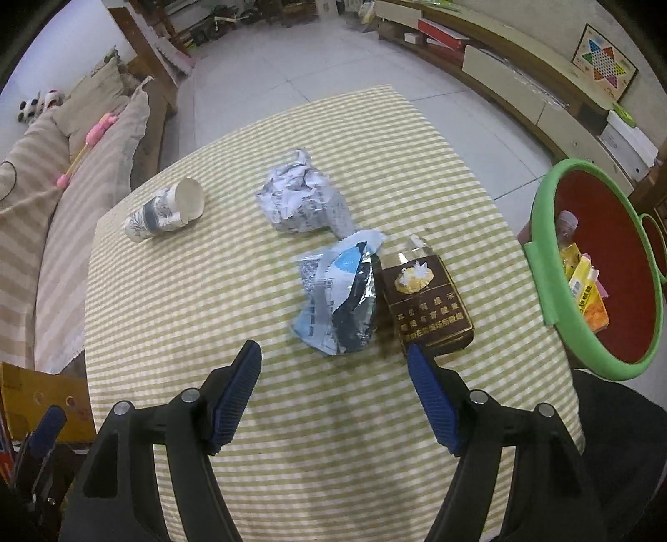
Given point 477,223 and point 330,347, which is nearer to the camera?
point 330,347

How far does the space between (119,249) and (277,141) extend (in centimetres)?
26.4

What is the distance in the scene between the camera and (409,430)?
0.156 metres

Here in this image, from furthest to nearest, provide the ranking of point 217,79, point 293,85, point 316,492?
point 217,79 > point 293,85 > point 316,492

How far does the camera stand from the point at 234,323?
202 millimetres

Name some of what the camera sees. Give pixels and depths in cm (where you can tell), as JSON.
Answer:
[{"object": "yellow packets", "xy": [579, 286]}, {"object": "checked table", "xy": [167, 292], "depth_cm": 22.5}, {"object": "bin", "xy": [546, 283], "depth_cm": 16.0}]

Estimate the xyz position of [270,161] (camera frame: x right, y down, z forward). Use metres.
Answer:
(-0.071, -0.133, 0.258)

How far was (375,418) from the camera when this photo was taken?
0.163m

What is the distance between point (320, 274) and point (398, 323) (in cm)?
5.9

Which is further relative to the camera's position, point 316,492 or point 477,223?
point 477,223

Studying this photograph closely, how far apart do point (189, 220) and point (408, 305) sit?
22.4cm

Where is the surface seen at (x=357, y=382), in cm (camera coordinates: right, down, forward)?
(1.6, 7.2, 17.4)

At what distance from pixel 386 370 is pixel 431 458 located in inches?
3.15

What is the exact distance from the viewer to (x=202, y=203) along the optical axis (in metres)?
0.247

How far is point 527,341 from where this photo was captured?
16.0 centimetres

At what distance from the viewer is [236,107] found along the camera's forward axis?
1.087m

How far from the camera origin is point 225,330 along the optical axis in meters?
0.202

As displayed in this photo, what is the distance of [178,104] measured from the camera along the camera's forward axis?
1325 millimetres
